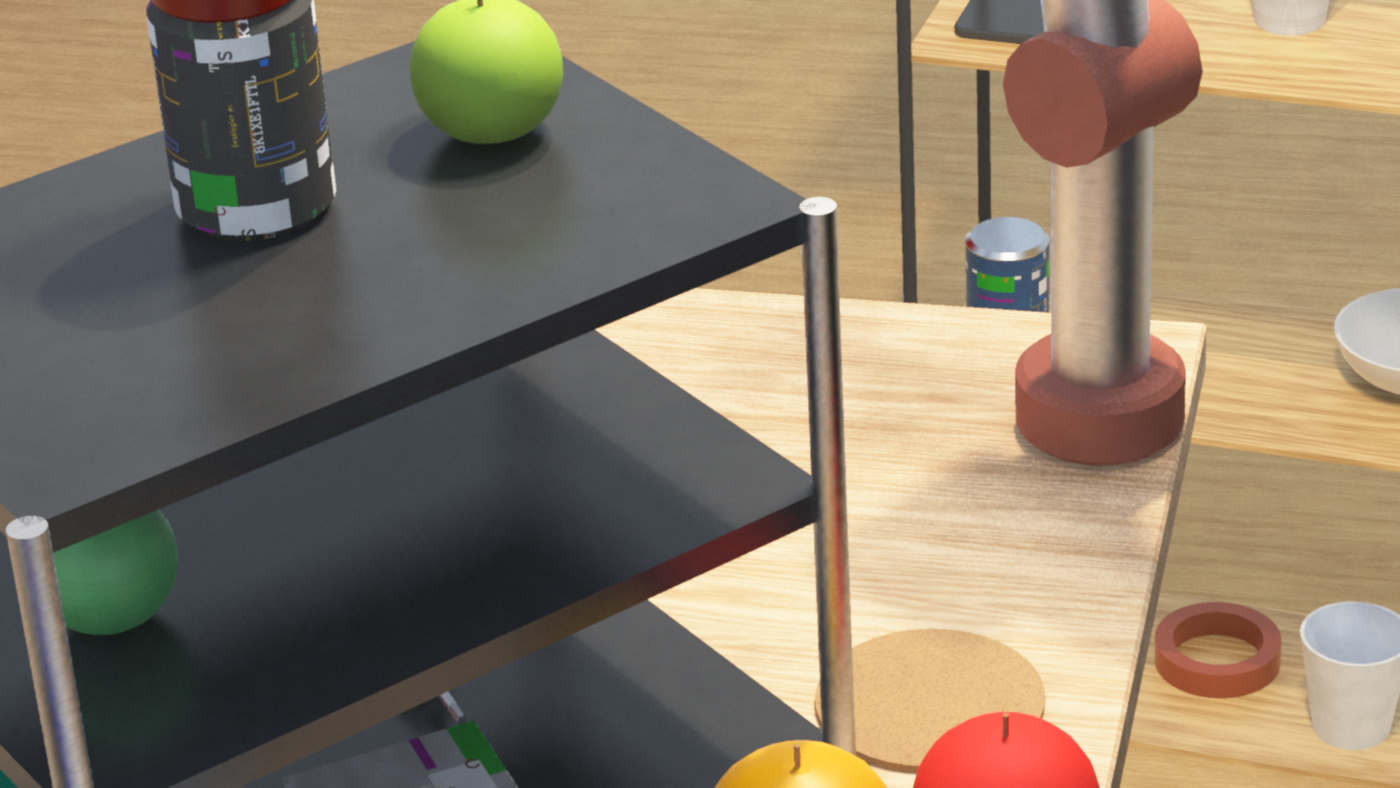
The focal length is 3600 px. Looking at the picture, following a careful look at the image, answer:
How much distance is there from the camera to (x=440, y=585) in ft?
4.688

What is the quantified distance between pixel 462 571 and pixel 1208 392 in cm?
149.7

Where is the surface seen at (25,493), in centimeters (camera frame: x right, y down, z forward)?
(-23.6, 3.5, 125.9)

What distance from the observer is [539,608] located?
141.2 cm

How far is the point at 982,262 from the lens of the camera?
2815 mm

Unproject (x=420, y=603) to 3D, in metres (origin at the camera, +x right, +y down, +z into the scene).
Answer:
(-0.110, 0.082, 1.419)

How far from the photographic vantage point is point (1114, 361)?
1.730m

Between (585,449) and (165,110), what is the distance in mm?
240

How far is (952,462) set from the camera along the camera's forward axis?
175.3 centimetres

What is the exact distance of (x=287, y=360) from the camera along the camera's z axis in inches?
52.23

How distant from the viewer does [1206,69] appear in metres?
2.656

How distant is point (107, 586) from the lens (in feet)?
4.518

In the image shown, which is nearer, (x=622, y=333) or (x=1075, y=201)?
(x=1075, y=201)

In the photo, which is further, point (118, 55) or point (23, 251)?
point (118, 55)

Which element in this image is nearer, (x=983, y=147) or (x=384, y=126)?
(x=384, y=126)

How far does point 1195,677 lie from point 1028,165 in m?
0.960

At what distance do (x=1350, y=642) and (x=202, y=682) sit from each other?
68.78 inches
